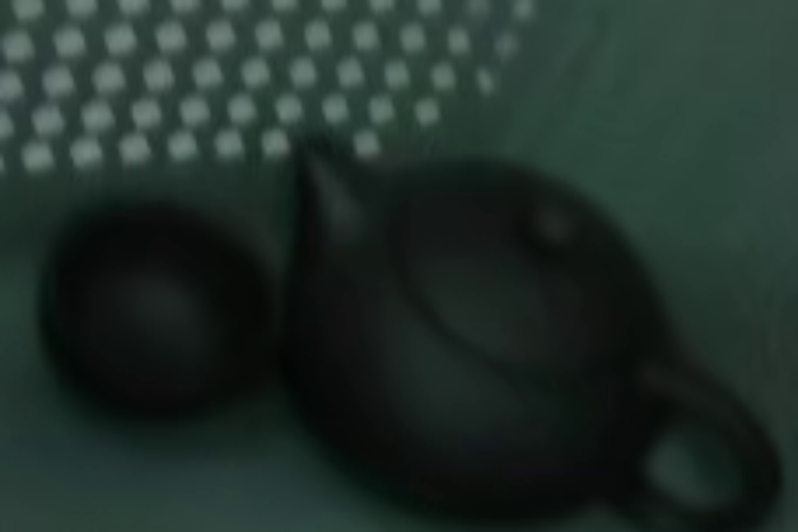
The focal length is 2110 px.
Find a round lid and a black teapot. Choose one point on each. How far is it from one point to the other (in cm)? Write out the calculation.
Round lid: pixel (509, 257), depth ≈ 40.6 cm
Black teapot: pixel (477, 348), depth ≈ 39.9 cm
Gap in the image plane ≈ 1.8 cm
Depth gap = 40.6 - 39.9 = 0.7 cm
Distance = sqrt(gap in the image plane^2 + depth gap^2) = sqrt(1.8^2 + 0.7^2) = 1.9 cm
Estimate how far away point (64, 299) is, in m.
0.410
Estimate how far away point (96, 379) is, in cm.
40.6
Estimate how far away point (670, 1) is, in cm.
41.8
